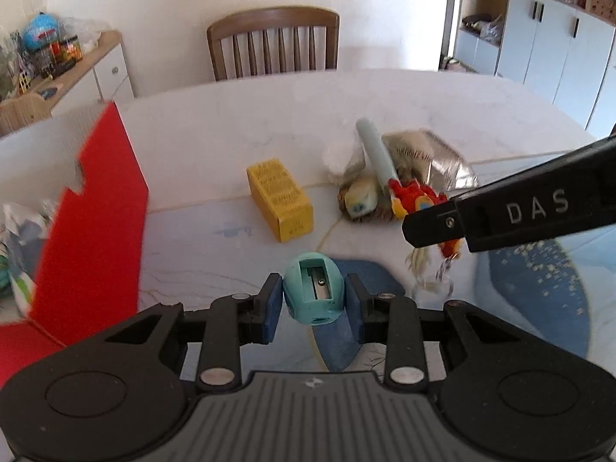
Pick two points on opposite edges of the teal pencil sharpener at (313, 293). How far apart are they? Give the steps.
True size ≈ 3.4 cm
Edges: (311, 252), (315, 325)
Apparent size = √((315 − 311)² + (325 − 252)²) = 73 px
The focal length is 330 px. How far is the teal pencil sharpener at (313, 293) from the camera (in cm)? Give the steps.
Depth = focal length × true size / apparent size = 330 × 3.4 / 73 = 15.4 cm
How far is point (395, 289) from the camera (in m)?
0.225
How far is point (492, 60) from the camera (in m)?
2.223
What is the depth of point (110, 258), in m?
0.184
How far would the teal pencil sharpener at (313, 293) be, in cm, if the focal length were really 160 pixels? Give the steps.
Depth = focal length × true size / apparent size = 160 × 3.4 / 73 = 7.5 cm
